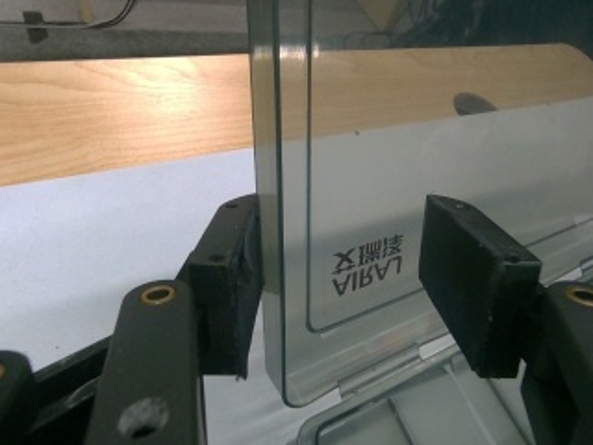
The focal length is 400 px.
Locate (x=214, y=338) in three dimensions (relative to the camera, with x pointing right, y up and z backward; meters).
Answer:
(-0.015, -0.021, -0.074)

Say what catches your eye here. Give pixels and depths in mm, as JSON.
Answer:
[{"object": "lid", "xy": [466, 158], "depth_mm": 118}]

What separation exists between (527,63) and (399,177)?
5.7 cm

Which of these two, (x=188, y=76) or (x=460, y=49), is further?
(x=188, y=76)

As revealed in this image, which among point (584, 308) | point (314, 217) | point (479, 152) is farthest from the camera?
point (479, 152)

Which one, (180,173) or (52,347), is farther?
(180,173)

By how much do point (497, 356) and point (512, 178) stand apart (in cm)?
8.6

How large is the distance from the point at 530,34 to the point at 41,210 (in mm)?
180

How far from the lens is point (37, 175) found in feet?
0.617

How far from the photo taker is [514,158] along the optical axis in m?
0.135

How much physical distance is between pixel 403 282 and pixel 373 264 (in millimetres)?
18

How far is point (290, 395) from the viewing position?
3.91 inches

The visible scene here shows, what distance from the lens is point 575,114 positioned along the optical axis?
14.7 centimetres

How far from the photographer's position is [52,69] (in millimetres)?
225

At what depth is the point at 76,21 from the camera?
1.240 m

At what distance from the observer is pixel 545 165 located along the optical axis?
0.151m

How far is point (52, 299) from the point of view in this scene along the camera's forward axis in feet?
0.464

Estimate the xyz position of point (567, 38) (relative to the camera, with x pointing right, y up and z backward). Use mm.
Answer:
(86, 58, -124)
